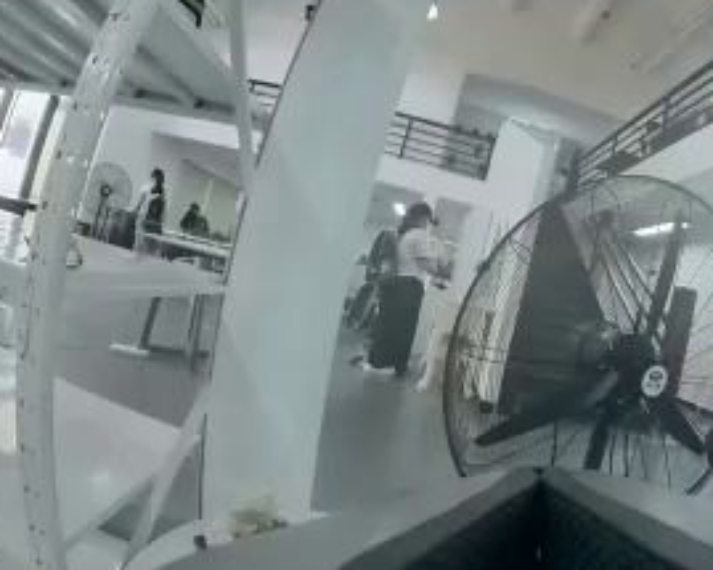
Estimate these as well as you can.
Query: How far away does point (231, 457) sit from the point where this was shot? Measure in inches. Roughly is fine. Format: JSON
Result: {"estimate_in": 37}
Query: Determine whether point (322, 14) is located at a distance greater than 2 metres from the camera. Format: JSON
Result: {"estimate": false}
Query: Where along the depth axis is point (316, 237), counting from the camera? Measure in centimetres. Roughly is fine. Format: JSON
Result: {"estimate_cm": 90}
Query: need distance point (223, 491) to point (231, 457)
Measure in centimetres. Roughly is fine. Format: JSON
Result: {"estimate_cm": 9}
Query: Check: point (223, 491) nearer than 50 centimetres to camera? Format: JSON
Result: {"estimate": false}
